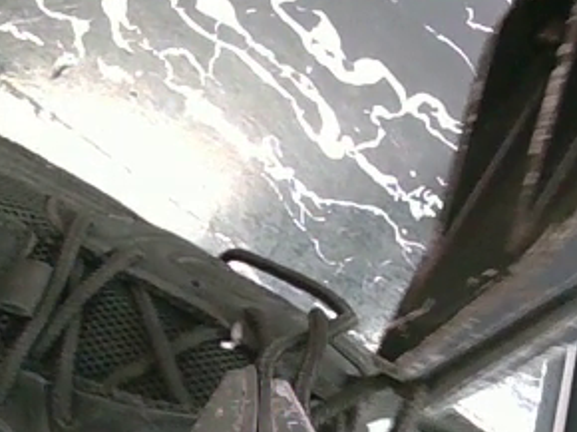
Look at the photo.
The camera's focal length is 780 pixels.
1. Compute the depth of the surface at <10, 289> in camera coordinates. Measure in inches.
Around 6.7in.
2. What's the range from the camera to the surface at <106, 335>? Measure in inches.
Around 7.0in.
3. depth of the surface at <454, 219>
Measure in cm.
Around 15.6cm.
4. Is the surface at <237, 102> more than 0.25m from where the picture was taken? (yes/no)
Yes.
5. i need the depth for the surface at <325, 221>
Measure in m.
Around 0.344m.
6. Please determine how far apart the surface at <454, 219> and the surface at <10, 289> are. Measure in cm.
Around 9.7cm.
